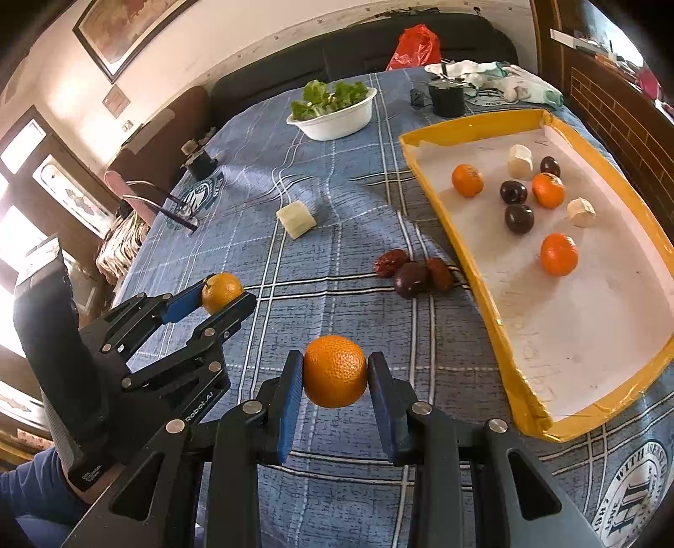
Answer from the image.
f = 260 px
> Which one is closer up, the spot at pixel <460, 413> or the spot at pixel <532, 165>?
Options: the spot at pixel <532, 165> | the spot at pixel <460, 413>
the spot at pixel <460, 413>
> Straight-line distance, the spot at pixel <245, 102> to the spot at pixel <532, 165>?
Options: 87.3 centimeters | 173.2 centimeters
173.2 centimeters
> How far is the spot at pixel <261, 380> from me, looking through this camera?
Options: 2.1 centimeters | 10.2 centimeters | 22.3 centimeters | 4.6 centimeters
22.3 centimeters
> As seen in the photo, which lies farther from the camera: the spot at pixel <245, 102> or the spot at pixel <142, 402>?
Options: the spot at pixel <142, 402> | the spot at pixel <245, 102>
the spot at pixel <245, 102>
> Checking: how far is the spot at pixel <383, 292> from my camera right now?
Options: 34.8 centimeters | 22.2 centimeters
22.2 centimeters
